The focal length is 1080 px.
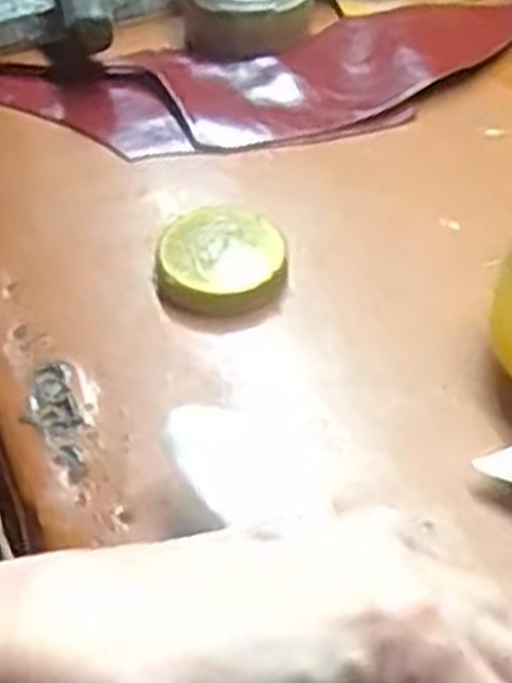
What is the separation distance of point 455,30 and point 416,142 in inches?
3.08

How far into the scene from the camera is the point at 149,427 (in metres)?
0.406

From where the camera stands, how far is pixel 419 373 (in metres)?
0.426

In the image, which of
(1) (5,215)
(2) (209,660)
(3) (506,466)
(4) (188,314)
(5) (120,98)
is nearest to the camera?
(2) (209,660)

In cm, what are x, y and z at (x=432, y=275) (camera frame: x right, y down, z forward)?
(7.4, -2.8, 46.1)

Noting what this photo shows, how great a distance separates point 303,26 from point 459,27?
8.1cm

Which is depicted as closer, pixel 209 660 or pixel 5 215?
pixel 209 660

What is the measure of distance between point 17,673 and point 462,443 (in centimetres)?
21.7

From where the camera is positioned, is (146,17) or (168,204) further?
(146,17)

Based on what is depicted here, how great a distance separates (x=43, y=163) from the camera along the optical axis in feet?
1.671

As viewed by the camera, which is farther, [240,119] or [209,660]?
[240,119]

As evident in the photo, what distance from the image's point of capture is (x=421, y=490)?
1.290 feet

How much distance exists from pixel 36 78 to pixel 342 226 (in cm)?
19.0

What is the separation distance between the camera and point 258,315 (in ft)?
1.464

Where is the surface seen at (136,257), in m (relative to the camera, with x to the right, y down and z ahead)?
(-0.051, -0.036, 0.458)

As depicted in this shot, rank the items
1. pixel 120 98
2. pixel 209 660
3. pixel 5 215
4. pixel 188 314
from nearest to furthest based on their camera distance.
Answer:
pixel 209 660 < pixel 188 314 < pixel 5 215 < pixel 120 98

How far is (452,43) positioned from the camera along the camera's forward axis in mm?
548

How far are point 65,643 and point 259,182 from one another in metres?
0.298

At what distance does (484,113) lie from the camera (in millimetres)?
528

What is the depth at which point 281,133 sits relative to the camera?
1.711 ft

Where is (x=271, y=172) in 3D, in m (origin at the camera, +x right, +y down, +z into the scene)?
(0.007, -0.080, 0.504)

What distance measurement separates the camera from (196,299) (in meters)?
0.443

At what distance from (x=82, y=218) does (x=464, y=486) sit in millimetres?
207
